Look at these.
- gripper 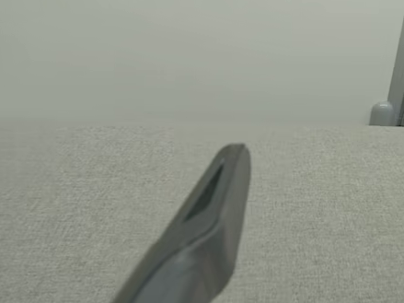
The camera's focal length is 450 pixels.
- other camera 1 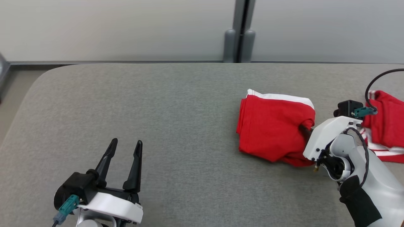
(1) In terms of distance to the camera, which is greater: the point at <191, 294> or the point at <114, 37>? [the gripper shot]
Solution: The point at <114, 37>, it's more distant.
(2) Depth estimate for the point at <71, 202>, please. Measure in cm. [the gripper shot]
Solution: I'd estimate 33.7 centimeters.
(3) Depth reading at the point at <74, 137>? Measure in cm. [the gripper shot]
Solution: 42.5 centimeters from the camera.
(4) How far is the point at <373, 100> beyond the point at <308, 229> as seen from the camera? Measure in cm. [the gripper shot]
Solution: About 45.4 centimeters.
